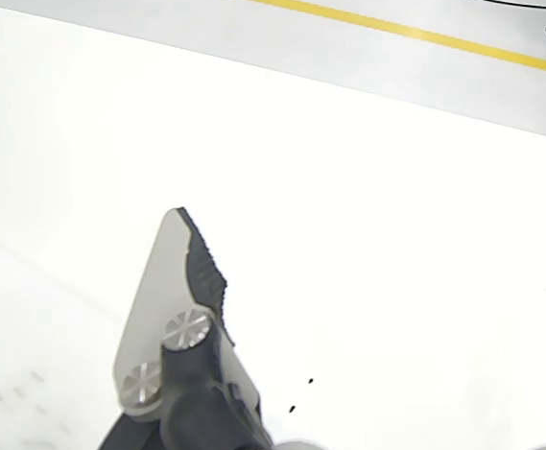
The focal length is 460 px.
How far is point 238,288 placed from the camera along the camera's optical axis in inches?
12.05

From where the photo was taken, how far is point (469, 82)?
1.630m

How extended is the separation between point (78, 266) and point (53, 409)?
0.279ft

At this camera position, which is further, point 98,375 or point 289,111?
point 289,111

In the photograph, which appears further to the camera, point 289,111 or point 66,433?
point 289,111

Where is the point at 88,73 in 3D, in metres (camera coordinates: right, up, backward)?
(-0.157, 0.133, -0.442)

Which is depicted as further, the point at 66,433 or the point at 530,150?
the point at 530,150

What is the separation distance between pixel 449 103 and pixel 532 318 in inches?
56.90

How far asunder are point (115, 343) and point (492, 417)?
216mm

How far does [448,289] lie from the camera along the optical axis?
296mm

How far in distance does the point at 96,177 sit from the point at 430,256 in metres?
0.244

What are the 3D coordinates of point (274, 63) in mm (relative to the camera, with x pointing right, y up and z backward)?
(12, 592, -1707)

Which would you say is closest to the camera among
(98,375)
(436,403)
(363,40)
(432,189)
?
(436,403)

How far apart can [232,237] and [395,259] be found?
0.112 meters

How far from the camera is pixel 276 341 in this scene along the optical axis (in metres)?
0.283

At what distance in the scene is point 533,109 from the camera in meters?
1.515

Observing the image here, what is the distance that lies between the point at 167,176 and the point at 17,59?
206 mm

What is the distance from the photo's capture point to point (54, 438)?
25.9 cm

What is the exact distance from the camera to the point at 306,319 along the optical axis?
11.40 inches

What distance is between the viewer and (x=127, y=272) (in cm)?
31.5

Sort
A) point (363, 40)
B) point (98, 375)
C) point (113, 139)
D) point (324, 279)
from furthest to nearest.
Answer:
point (363, 40), point (113, 139), point (324, 279), point (98, 375)

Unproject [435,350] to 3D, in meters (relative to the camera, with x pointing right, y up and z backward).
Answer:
(0.099, -0.078, -0.272)

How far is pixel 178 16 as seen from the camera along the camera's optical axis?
192.5 centimetres
